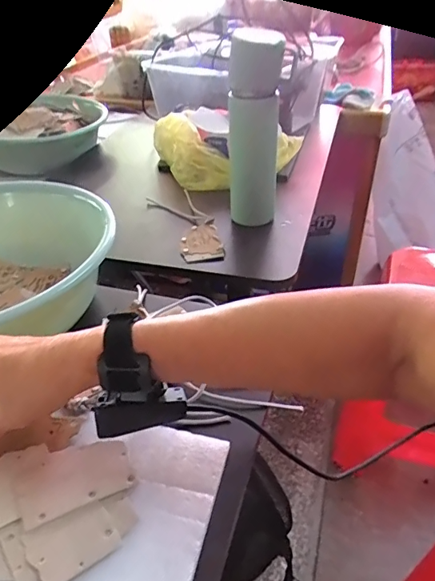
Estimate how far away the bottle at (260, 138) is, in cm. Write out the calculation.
Edges: (259, 28), (245, 226)
True size ≈ 27.7 cm
Size in pixels = √((259 - 245)² + (226 - 28)²) = 198 px
Focal length ≈ 460 px
Distance from the camera = focal length · true size / size in pixels = 460 · 27.7 / 198 = 64.4 cm
